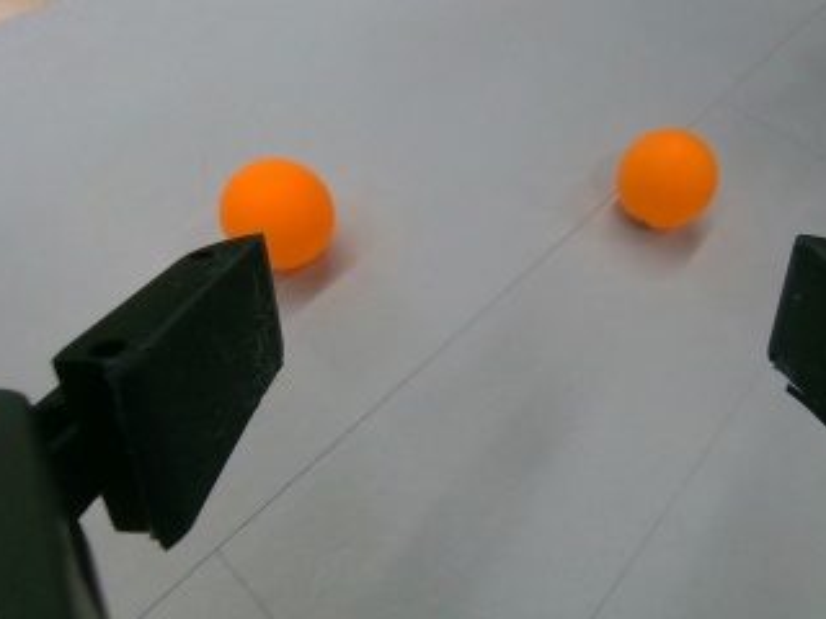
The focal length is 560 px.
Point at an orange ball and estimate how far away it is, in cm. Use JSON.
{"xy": [274, 199], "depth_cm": 19.3}
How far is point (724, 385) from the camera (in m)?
0.204
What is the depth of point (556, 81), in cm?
29.5
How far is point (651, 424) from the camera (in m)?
0.193
